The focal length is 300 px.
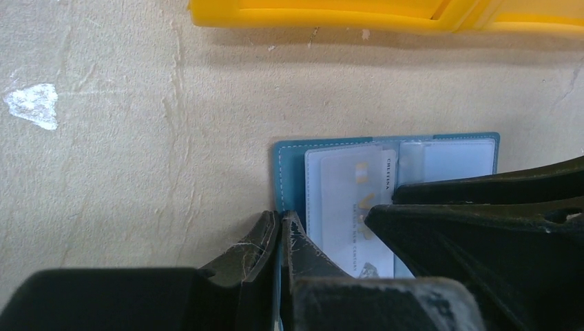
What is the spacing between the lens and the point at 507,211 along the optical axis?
0.344 ft

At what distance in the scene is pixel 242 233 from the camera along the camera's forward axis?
0.149 m

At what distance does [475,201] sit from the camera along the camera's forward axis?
142mm

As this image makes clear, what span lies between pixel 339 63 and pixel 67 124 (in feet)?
0.410

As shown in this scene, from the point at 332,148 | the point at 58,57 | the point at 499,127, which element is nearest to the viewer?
the point at 58,57

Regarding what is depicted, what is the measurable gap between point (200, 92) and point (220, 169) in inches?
1.41

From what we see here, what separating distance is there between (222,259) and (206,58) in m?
0.090

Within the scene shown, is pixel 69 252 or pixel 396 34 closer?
pixel 69 252

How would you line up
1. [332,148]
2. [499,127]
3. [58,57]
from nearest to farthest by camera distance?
[58,57]
[332,148]
[499,127]

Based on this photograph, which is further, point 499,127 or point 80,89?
point 499,127

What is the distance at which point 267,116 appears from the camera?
14.4 centimetres

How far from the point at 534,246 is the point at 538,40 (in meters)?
0.179

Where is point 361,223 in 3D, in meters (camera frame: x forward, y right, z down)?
(0.167, 0.036, 0.031)

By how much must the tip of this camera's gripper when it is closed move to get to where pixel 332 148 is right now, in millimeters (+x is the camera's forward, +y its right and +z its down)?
(8, 27, -35)

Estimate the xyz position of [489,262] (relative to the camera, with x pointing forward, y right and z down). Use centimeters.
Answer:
(11.1, 7.3, 3.5)

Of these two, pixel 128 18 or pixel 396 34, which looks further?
pixel 396 34

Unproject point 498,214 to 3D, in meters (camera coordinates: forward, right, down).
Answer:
(0.105, 0.072, 0.016)

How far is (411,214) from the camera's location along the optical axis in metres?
0.131

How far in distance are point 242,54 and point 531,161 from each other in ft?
0.733

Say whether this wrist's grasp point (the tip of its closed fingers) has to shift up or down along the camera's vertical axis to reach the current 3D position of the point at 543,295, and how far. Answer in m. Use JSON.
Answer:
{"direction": "down", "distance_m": 0.018}

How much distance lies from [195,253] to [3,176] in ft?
0.261

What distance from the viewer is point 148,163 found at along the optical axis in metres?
0.129

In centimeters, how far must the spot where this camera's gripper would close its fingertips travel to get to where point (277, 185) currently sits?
1.6

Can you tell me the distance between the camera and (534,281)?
101 millimetres

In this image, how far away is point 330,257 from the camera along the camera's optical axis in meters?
0.163

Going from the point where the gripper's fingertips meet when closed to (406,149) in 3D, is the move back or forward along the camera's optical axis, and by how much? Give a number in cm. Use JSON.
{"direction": "forward", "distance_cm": 2.5}

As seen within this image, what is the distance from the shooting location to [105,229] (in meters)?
0.127
